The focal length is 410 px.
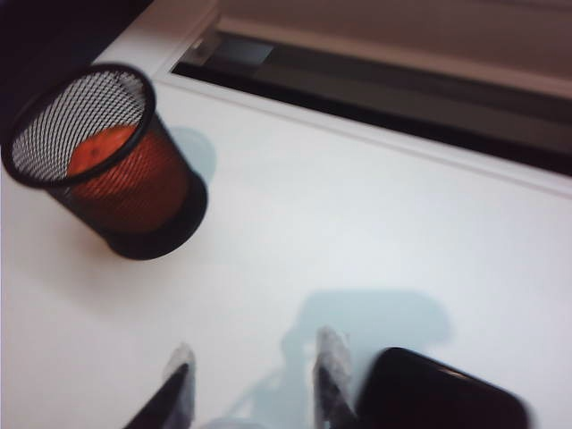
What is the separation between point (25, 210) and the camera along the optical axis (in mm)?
338

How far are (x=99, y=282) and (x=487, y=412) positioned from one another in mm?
253

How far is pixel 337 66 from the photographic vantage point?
1.165 ft

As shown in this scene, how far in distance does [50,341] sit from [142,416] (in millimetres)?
243

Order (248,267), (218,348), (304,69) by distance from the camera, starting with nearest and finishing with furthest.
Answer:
(218,348)
(248,267)
(304,69)

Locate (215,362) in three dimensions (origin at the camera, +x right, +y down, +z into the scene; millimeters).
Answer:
(-45, 90, 246)

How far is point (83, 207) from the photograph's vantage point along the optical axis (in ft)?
0.801

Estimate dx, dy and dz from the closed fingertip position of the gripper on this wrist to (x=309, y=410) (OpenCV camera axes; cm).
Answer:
(1.9, 7.1, 12.8)

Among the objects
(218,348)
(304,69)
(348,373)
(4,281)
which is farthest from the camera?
(304,69)

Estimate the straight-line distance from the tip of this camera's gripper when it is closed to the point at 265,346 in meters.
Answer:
0.156

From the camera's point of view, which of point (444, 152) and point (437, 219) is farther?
point (444, 152)

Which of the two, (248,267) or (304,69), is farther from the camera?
(304,69)

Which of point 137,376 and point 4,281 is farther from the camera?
point 4,281

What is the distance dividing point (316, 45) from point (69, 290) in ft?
0.947

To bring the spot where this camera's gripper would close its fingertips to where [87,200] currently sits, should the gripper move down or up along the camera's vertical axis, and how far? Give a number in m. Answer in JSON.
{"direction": "up", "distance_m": 0.044}

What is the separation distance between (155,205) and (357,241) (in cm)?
13.2

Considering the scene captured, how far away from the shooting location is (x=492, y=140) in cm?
28.5

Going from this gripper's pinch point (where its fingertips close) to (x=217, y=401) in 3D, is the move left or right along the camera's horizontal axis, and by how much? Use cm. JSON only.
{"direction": "left", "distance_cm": 3.3}

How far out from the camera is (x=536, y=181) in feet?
0.867

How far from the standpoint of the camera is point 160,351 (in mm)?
256

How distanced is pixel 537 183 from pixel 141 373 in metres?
0.277

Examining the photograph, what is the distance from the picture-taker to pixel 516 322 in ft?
0.742

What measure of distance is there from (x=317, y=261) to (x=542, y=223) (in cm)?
13.9

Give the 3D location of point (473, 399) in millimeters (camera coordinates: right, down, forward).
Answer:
(90, 92, 202)

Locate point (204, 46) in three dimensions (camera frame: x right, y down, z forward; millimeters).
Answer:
(-86, -165, 404)

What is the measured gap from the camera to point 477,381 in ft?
0.671

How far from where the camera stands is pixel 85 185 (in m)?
0.225
